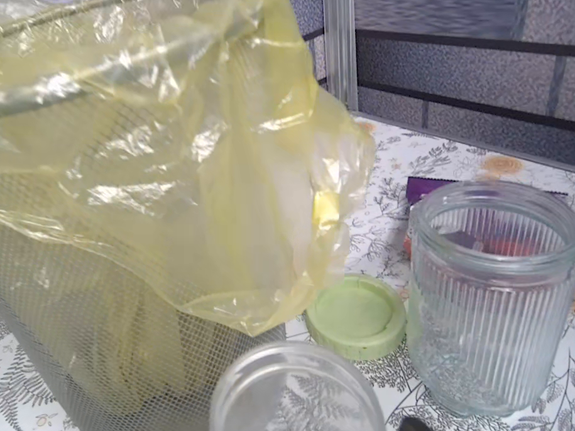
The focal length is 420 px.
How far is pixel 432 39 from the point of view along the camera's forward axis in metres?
0.695

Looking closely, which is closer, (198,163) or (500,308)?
(198,163)

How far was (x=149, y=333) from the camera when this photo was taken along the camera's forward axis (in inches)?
8.14

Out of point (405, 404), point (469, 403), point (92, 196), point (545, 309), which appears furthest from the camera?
point (405, 404)

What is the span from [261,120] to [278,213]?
0.128ft

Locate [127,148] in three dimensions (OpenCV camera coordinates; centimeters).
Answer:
(-5.6, -2.2, 14.0)

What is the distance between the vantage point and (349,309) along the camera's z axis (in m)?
0.397

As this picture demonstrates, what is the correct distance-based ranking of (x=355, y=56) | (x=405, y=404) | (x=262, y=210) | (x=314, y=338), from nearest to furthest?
(x=262, y=210) → (x=405, y=404) → (x=314, y=338) → (x=355, y=56)

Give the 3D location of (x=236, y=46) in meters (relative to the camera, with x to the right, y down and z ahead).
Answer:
(-0.020, -0.059, 0.155)

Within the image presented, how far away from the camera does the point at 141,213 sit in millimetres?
154

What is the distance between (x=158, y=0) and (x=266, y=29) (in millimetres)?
175

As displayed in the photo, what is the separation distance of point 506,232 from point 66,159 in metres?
0.263

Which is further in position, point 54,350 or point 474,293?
point 474,293

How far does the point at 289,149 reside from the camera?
0.192 metres

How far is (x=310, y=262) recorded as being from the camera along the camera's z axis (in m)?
0.214

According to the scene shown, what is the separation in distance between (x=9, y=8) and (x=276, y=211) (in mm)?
255

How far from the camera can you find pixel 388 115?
0.816m

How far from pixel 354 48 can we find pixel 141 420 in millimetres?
706

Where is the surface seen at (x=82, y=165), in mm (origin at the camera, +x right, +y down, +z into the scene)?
(-72, -16, 136)

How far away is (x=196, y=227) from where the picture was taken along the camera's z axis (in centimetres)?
16.4

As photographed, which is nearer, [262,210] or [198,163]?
[198,163]

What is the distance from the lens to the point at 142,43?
0.429ft

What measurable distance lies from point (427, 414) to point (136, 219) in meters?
0.263
